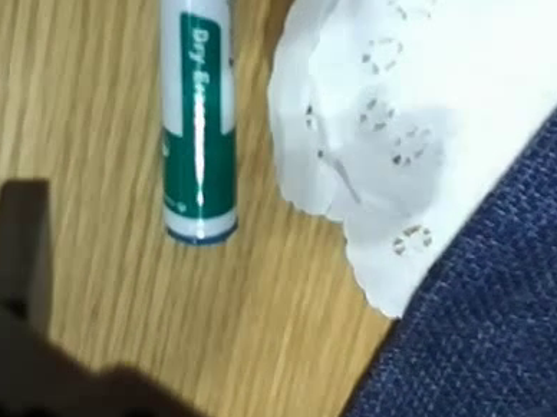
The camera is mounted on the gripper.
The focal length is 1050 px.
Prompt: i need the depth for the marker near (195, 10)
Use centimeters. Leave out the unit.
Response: 22.8

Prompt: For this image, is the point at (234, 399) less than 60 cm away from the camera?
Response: yes

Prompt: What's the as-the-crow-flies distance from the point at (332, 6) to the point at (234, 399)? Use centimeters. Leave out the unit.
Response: 13.4

